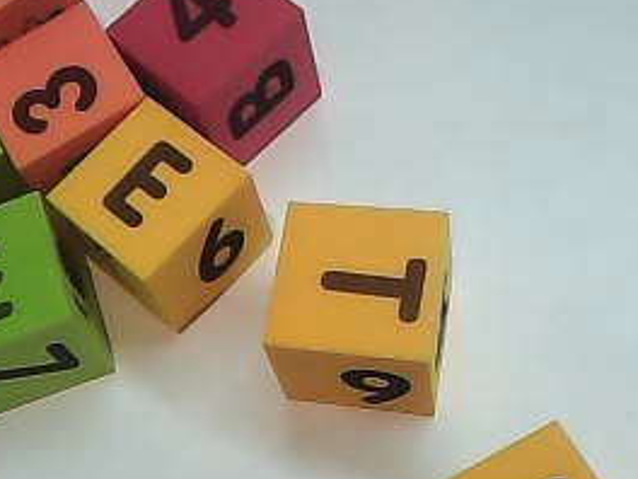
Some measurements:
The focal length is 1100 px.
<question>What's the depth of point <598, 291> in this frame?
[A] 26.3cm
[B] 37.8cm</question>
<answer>B</answer>
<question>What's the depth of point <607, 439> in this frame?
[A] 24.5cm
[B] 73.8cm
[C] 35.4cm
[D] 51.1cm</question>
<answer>C</answer>
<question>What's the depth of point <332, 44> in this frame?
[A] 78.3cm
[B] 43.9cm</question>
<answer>B</answer>
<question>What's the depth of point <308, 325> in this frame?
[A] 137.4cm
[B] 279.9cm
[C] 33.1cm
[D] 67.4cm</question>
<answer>C</answer>
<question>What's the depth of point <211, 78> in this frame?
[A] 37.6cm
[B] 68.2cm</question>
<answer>A</answer>
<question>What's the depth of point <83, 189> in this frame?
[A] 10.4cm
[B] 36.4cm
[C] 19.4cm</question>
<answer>B</answer>
